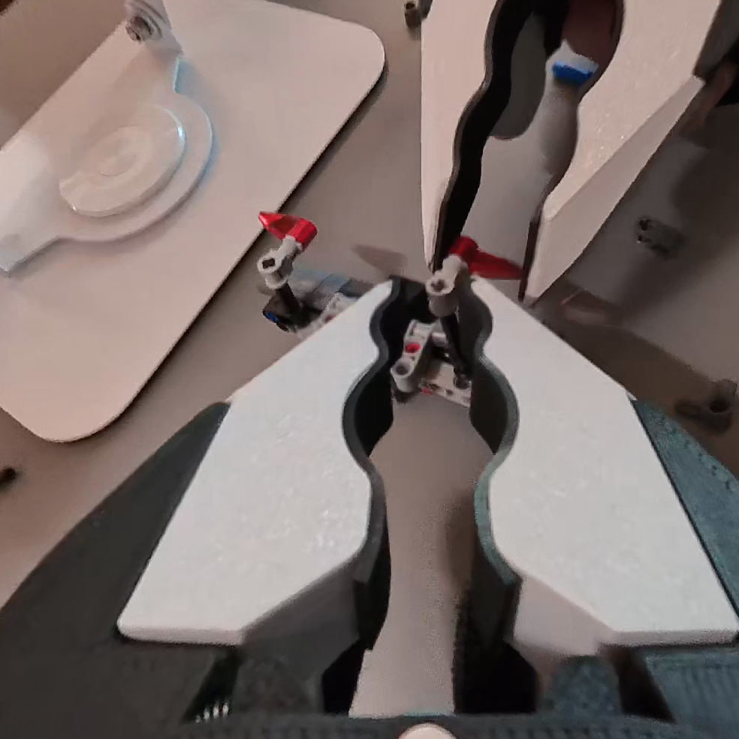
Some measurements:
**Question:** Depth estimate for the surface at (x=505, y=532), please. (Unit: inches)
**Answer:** 2.9

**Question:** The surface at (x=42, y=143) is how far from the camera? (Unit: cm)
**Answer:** 32.0

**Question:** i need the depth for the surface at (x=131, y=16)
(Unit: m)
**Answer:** 0.298

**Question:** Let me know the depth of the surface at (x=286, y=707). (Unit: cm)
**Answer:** 5.8

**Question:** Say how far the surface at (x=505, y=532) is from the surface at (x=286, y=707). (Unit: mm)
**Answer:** 31

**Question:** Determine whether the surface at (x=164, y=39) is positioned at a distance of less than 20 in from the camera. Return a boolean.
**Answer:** true

